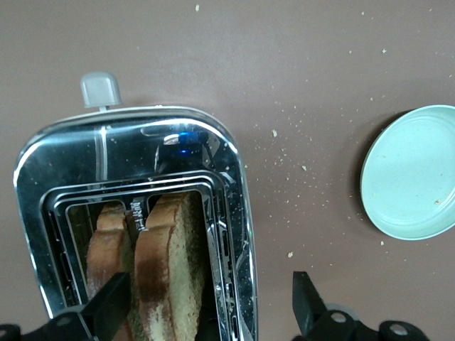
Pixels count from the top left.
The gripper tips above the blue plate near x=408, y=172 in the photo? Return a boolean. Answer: false
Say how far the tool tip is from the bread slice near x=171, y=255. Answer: 2.8 cm
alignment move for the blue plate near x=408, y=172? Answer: right by 27.3 cm, then up by 4.3 cm
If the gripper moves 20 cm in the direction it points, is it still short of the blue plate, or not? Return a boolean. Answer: true
